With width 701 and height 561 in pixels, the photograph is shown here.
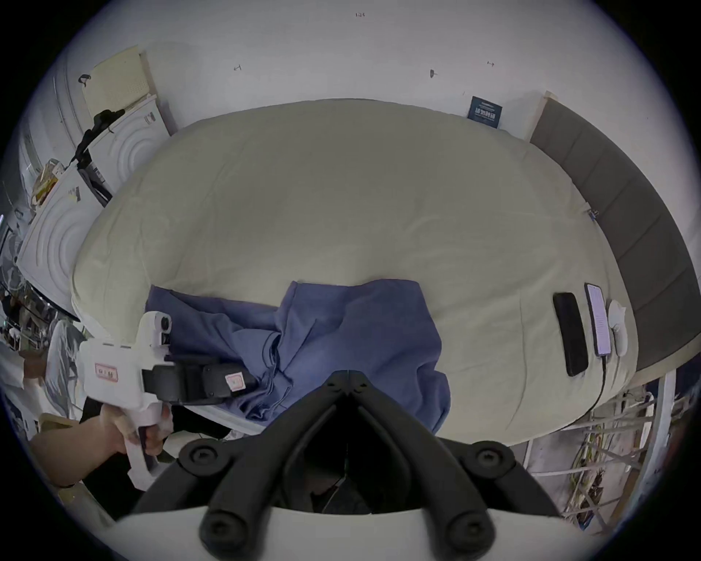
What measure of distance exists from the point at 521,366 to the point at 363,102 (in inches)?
42.18

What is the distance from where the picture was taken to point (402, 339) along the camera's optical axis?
209 mm

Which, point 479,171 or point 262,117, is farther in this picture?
point 262,117

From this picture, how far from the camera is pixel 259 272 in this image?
0.276m

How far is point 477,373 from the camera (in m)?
0.208

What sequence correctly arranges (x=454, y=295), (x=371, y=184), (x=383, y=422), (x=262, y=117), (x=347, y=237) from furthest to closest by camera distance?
(x=262, y=117)
(x=371, y=184)
(x=347, y=237)
(x=454, y=295)
(x=383, y=422)

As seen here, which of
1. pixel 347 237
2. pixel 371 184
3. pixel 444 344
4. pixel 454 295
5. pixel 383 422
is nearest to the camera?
pixel 383 422

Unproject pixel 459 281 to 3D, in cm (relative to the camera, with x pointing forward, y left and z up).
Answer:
(26.6, -15.2, -0.1)

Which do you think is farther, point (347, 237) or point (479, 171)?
point (479, 171)

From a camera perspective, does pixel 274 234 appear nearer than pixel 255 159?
Yes

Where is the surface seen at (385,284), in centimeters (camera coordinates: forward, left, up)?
(25.2, -4.2, -0.4)

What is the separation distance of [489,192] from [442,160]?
0.460 feet

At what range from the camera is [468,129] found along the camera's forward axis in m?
0.584

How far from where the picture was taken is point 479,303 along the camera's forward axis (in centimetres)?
24.9

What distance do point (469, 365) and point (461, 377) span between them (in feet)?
0.060

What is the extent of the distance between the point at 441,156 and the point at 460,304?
399 mm

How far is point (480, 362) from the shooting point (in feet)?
0.702

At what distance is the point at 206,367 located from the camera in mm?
183

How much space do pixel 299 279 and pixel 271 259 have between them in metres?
0.056

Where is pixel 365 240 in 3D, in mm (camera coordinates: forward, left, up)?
(298, -22, 59)

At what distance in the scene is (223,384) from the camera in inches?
6.98

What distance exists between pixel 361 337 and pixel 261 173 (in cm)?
39.9

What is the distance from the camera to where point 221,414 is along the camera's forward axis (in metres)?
0.205
